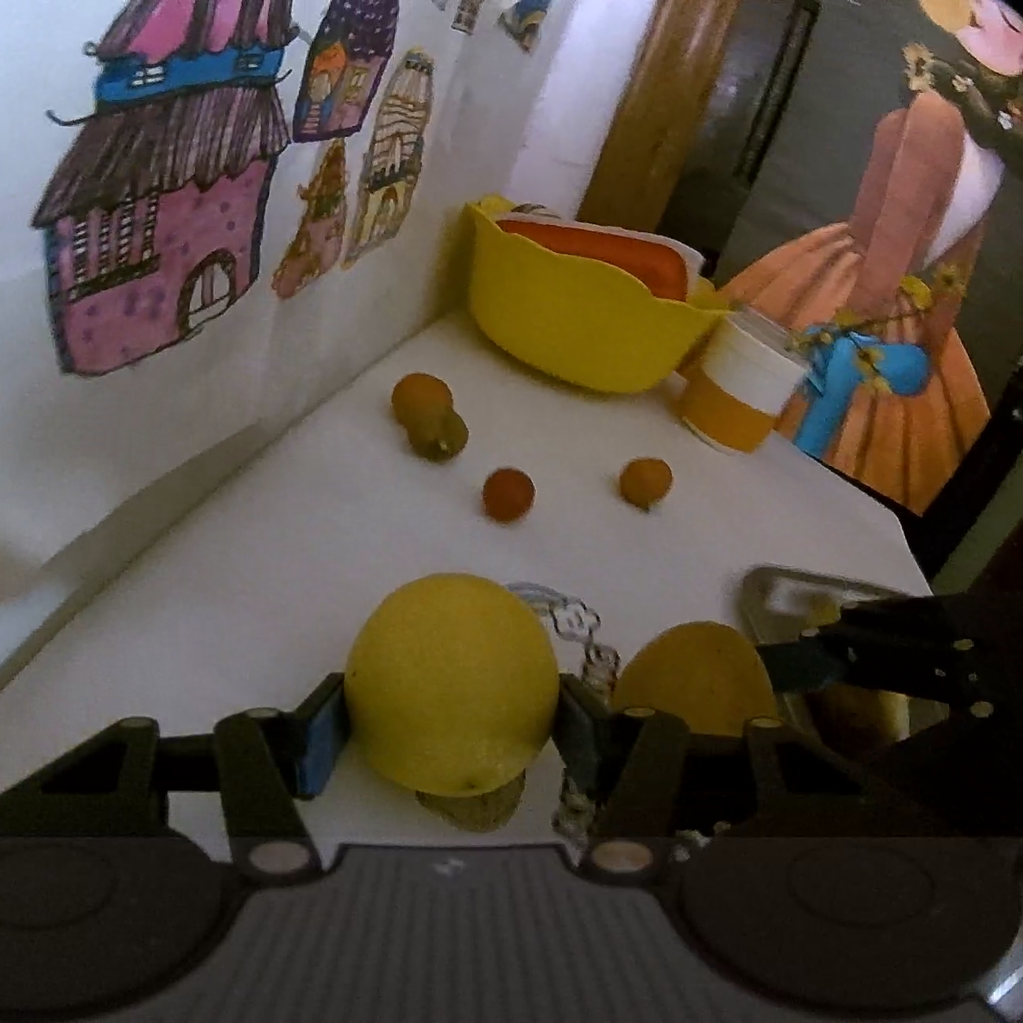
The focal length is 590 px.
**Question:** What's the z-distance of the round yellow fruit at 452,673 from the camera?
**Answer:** 12.5 cm

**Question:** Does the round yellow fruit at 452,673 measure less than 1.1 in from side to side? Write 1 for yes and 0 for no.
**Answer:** 0

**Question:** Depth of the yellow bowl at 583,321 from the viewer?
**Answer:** 34.2 cm

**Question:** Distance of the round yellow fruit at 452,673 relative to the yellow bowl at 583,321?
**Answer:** 28.7 cm

